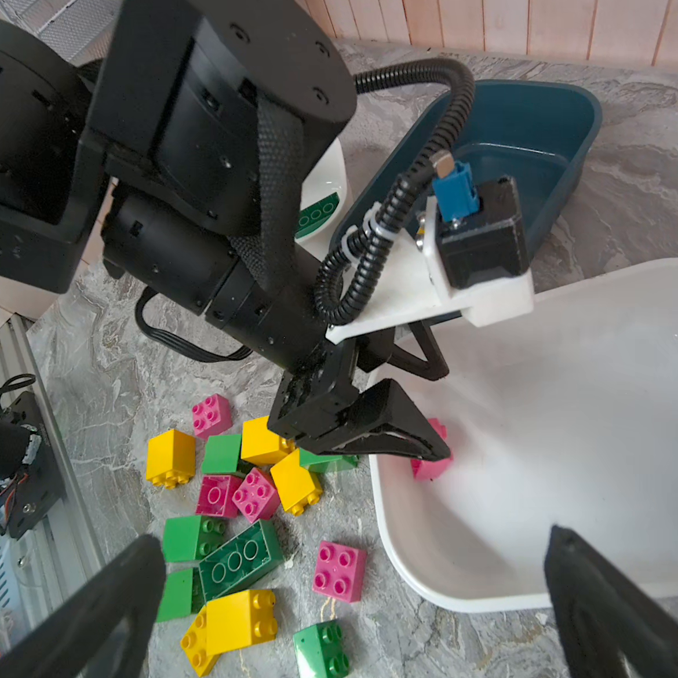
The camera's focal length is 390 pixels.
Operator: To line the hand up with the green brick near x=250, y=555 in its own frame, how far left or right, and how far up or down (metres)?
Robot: left: 0.08 m, then down: 0.20 m
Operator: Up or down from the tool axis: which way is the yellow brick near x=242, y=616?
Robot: down
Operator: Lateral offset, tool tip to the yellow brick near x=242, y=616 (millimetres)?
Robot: left: 75 mm
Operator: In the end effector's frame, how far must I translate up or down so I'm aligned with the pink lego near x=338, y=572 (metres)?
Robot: down: 0.18 m
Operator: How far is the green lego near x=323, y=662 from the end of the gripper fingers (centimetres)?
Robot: 21 cm
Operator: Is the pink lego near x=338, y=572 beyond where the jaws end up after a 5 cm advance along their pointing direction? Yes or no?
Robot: yes
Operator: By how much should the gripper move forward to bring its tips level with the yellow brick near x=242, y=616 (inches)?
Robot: 4 in
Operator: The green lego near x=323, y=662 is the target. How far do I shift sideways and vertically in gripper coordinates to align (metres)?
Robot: left: 0.01 m, then down: 0.20 m
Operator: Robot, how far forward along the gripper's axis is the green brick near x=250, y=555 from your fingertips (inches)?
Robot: 6 in
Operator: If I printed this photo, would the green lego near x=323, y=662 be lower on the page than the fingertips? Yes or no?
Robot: yes
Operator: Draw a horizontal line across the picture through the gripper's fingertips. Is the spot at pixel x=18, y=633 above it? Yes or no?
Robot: no
